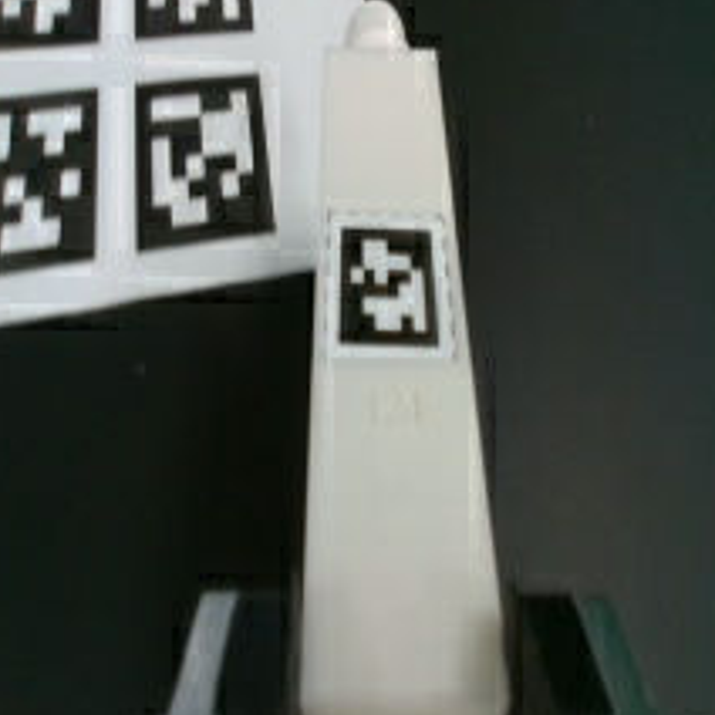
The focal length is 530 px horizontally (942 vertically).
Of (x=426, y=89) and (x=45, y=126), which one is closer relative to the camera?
(x=426, y=89)

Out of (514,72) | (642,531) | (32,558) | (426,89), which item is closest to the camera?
(426,89)

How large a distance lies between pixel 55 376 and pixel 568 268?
18.3cm

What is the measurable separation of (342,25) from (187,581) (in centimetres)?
15.0

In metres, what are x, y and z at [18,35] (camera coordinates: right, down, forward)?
(-0.133, -0.071, 0.210)

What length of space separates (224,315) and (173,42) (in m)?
0.080

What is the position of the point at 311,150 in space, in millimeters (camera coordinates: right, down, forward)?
(-18, -46, 211)

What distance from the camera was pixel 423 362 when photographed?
0.100 meters

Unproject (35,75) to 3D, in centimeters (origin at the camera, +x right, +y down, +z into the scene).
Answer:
(-12.3, -6.0, 20.5)

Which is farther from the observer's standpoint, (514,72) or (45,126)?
(514,72)

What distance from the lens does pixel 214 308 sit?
0.602 ft

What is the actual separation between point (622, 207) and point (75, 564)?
0.215 metres

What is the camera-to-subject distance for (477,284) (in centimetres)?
20.1

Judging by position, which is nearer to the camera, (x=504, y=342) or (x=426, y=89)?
(x=426, y=89)

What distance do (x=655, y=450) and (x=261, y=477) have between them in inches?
5.42

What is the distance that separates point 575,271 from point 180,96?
16.0 centimetres

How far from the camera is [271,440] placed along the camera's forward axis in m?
0.172

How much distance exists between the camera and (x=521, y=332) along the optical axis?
0.197 m

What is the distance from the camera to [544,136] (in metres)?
0.230

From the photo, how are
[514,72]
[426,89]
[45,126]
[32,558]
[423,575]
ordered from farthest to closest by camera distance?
[514,72], [45,126], [32,558], [426,89], [423,575]

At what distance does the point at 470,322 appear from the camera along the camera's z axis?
195 mm

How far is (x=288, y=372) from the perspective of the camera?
0.180m

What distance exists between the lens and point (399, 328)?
10.2 cm
